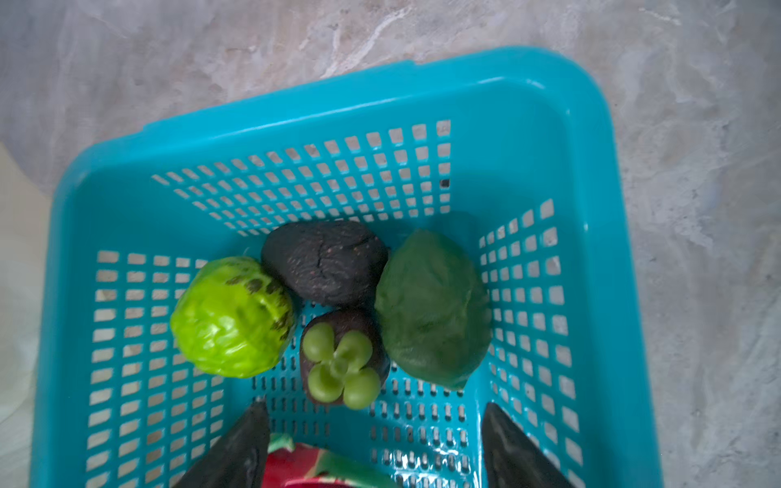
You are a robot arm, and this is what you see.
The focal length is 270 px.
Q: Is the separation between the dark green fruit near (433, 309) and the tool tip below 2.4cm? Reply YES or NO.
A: NO.
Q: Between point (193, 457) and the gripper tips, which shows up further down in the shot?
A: In the shot, point (193, 457) appears further down.
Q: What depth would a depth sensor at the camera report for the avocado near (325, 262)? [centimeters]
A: It's 17.3cm away.
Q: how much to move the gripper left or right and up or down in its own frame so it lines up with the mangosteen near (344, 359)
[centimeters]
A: Move 2.2cm left and 3.1cm down.
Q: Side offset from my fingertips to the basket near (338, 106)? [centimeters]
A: Roughly 1.9cm left for the basket near (338, 106).
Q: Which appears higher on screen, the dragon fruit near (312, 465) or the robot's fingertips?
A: In the 2D image, the robot's fingertips appear higher than the dragon fruit near (312, 465).
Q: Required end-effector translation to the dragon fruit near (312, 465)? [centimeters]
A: Approximately 4.0cm left, 8.1cm down and 2.5cm forward.
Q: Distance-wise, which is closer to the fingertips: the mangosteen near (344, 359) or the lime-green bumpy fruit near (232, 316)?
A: The nearer one: the mangosteen.
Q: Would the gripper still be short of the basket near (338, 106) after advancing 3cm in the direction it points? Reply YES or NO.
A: YES.
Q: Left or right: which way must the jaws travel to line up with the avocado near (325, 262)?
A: Easy: left.
